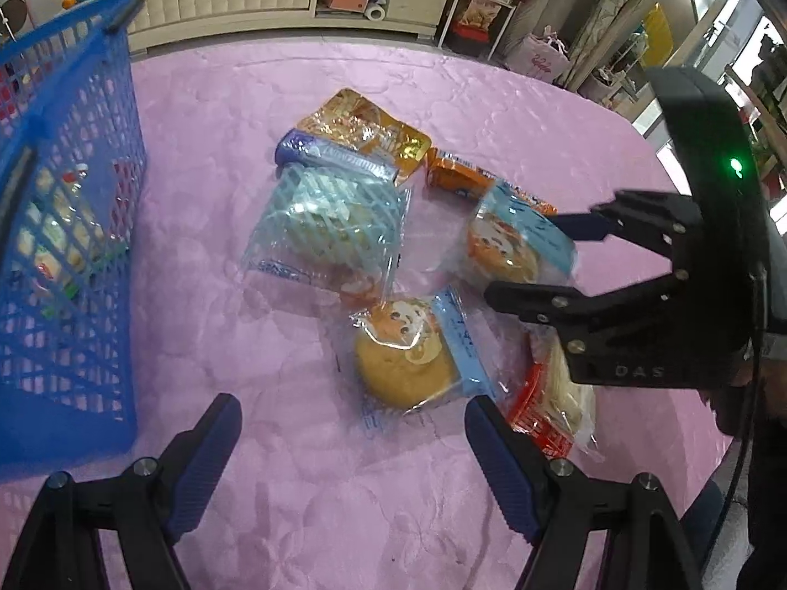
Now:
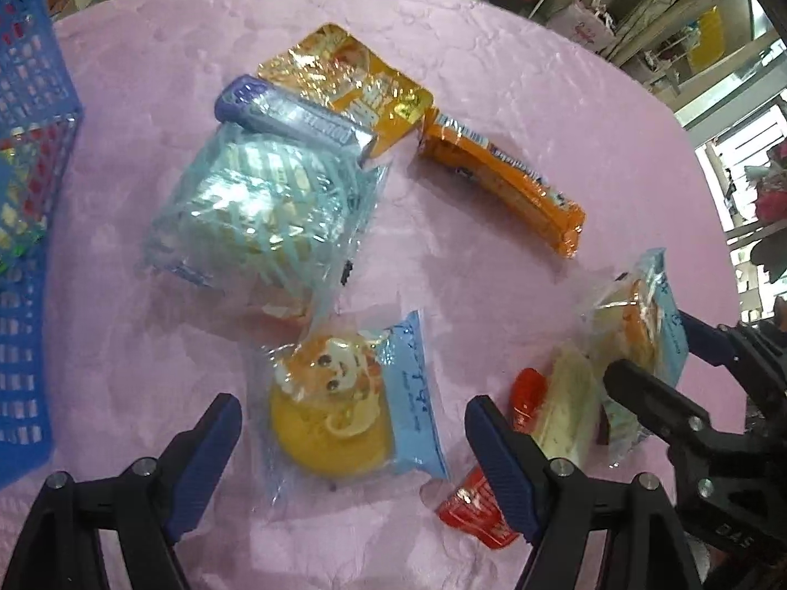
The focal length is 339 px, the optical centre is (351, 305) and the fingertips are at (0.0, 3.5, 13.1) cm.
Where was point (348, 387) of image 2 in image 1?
[416, 330]
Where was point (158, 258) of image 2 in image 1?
[251, 259]
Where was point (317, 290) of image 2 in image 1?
[382, 271]
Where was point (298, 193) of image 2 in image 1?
[363, 202]
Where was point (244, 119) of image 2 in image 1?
[303, 160]
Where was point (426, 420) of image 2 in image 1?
[473, 351]
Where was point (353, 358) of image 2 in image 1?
[414, 312]
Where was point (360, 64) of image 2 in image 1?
[373, 119]
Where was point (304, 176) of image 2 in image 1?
[363, 192]
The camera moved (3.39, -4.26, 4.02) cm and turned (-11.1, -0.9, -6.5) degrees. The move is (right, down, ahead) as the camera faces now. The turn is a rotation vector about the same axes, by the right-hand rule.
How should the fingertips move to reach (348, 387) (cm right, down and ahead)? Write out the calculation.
Match in image 1: (416, 330)
Lens distortion: small
Without the rotation = (416, 330) rotated by (11.1, 0.9, 6.5) degrees = (422, 272)
Shift in y = 272 - 387 = -115 px
Pixels from centre = 272 - 305 = -33 px
Depth = (focal length · move down - pixels from centre · move ahead) / shift = (339 · (-4.26) - (-33) · 4.02) / (-115) = (-1444.14 - (-132.66)) / (-115) = -1311.48 / (-115) = 11.4 cm
Right of the camera = (x - centre x) · depth / focal length = (348 - 351) · 11.4 / 339 = -0.1 cm
Down from the camera = (y - centre y) · depth / focal length = (387 - 305) · 11.4 / 339 = 2.8 cm
Offset = (right, down, depth) - fingertips = (-0.1, 2.8, 11.4) - (0.0, 3.5, 13.1) = (-0.1, -0.7, -1.7) cm
Would the fingertips close on that exact spot? maybe
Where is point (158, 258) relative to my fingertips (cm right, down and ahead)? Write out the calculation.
Match in image 1: (251, 259)
Lens distortion: too large to triangulate
Depth ≈ 11.4 cm
Right of the camera ≈ -7.4 cm
Down from the camera ≈ -1.8 cm
Offset = (right, down, depth) - fingertips = (-7.4, -1.8, 11.4) - (0.0, 3.5, 13.1) = (-7.4, -5.3, -1.7) cm
Would the fingertips close on that exact spot? no
